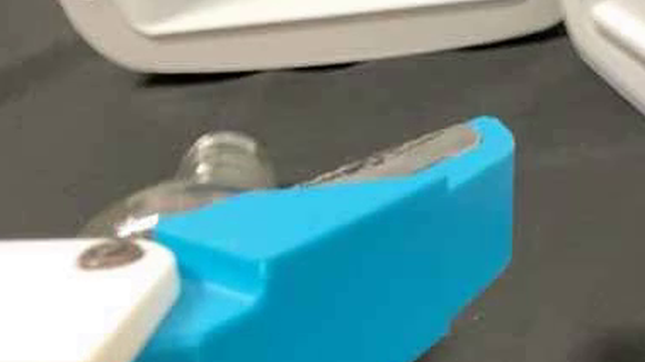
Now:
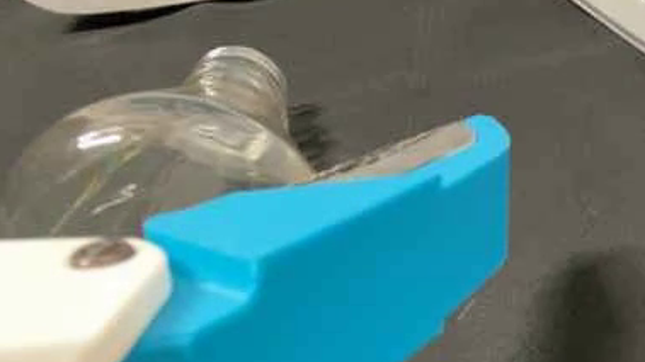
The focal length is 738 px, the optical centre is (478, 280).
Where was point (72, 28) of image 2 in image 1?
[146, 83]
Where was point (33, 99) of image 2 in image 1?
[104, 152]
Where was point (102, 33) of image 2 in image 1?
[173, 91]
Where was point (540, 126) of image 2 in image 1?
[599, 223]
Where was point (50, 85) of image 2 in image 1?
[120, 140]
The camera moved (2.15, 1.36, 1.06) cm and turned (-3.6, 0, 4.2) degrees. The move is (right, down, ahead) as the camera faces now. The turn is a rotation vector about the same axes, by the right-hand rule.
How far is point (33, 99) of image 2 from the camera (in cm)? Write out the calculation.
Same point in image 1: (104, 152)
Lens distortion: small
Corrected for the turn = (104, 152) rotated by (3.6, 0, -4.2) degrees = (89, 132)
Parallax in x = 89 − 33 = 56 px
Pixels from centre = 89 − 478 = -389 px
Depth = (focal length × move right − pixels from centre × move ahead) / parallax = (738 × 2.15 − (-389) × 1.06) / 56 = (1586.7 − (-412.34)) / 56 = 1999.04 / 56 = 35.7 cm
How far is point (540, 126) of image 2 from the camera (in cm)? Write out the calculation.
Same point in image 1: (599, 223)
Lens distortion: small
Corrected for the turn = (599, 223) rotated by (3.6, 0, -4.2) degrees = (594, 167)
Parallax in x = 594 − 540 = 54 px
Pixels from centre = 594 − 478 = 116 px
Depth = (focal length × move right − pixels from centre × move ahead) / parallax = (738 × 2.15 − 116 × 1.06) / 54 = (1586.7 − 122.96) / 54 = 1463.74 / 54 = 27.1 cm
